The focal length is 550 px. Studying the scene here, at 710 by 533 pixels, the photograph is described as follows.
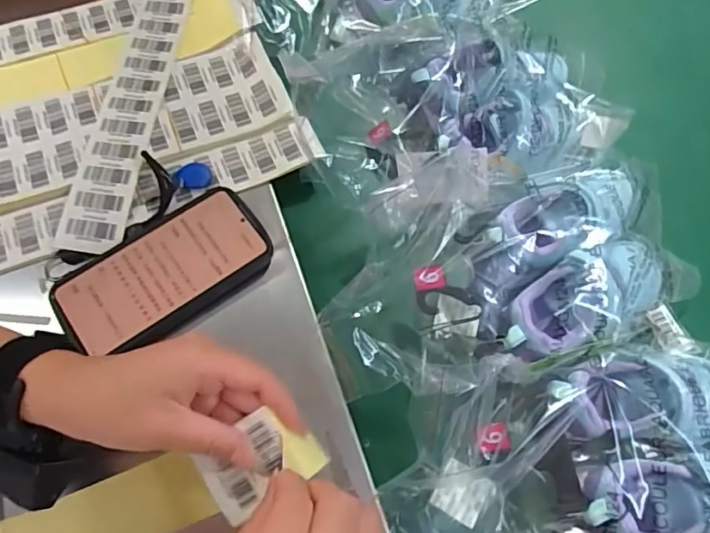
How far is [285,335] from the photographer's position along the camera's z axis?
43.4 cm

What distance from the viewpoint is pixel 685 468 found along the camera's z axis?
357 mm

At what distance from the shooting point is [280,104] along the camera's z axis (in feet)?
1.628

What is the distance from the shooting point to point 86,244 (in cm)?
43.9

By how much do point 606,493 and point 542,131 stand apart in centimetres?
29.6

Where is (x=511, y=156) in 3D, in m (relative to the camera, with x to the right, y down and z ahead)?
(0.133, -0.093, 0.464)

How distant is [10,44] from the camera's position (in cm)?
51.9

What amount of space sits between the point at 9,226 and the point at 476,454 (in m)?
0.408

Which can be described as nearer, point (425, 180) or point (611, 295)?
point (611, 295)

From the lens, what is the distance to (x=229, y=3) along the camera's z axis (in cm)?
54.6

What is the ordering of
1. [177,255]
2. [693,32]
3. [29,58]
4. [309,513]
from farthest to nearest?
[693,32] → [29,58] → [177,255] → [309,513]

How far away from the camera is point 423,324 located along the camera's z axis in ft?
1.457

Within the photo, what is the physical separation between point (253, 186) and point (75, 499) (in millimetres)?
271

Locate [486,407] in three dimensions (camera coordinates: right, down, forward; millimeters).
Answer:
(94, 101, 393)

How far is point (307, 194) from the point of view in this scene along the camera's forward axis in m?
0.501

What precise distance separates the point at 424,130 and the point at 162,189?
228mm

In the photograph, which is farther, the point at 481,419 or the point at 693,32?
the point at 693,32

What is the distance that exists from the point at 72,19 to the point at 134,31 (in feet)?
0.200

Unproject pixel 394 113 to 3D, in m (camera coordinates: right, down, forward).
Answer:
(0.038, -0.147, 0.527)

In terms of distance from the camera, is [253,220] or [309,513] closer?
[309,513]

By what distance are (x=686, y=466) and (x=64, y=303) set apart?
45.2 cm

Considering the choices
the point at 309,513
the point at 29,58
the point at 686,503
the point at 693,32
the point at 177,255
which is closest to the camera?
the point at 309,513

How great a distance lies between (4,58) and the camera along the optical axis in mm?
515
